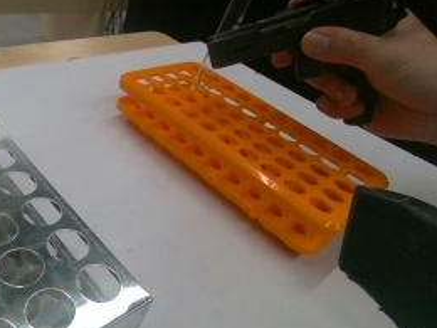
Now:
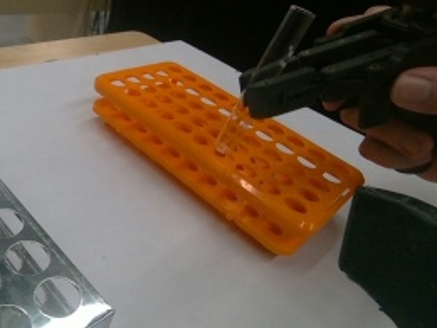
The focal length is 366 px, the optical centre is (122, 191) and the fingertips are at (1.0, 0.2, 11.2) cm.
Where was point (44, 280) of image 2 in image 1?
[84, 266]
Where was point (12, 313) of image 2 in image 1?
[49, 299]
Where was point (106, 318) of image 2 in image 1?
[145, 305]
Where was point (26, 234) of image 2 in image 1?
[65, 223]
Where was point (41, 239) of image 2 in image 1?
[79, 228]
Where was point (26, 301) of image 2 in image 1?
[68, 286]
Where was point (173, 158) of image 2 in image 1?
[197, 157]
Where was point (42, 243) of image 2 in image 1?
[81, 231]
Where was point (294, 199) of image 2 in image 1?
[319, 199]
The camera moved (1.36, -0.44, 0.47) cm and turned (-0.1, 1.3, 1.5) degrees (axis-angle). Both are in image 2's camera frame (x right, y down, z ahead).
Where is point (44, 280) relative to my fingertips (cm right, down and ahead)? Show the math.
Match in image 1: (84, 266)
Lens distortion: small
Corrected for the turn = (84, 266) rotated by (0.1, -1.3, -1.5) degrees = (78, 267)
Parallax in x = 78 - 44 = 34 px
Pixels from centre = 78 - 122 = -44 px
Depth = (focal length * move right - pixels from centre * move ahead) / parallax = (366 * 1.36 - (-44) * 0.47) / 34 = (497.76 - (-20.68)) / 34 = 518.44 / 34 = 15.2 cm
Right of the camera = (x - centre x) * depth / focal length = (44 - 122) * 15.2 / 366 = -3.2 cm
Down from the camera = (y - centre y) * depth / focal length = (280 - 191) * 15.2 / 366 = 3.7 cm
From the fingertips = (right, down, depth) - fingertips = (-3.2, 3.7, 15.2) - (1.0, 0.2, 11.2) = (-4.2, 3.5, 4.0) cm
Between the fingers? no
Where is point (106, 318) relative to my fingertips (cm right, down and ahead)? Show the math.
Match in image 1: (145, 305)
Lens distortion: small
Corrected for the turn = (145, 305) rotated by (0.1, -1.3, -1.5) degrees = (140, 304)
Parallax in x = 140 - 106 = 34 px
Pixels from centre = 140 - 122 = 18 px
Depth = (focal length * move right - pixels from centre * move ahead) / parallax = (366 * 1.36 - 18 * 0.47) / 34 = (497.76 - 8.46) / 34 = 489.3 / 34 = 14.4 cm
Right of the camera = (x - centre x) * depth / focal length = (106 - 122) * 14.4 / 366 = -0.6 cm
Down from the camera = (y - centre y) * depth / focal length = (318 - 191) * 14.4 / 366 = 5.0 cm
From the fingertips = (right, down, depth) - fingertips = (-0.6, 5.0, 14.4) - (1.0, 0.2, 11.2) = (-1.6, 4.8, 3.2) cm
Between the fingers? no
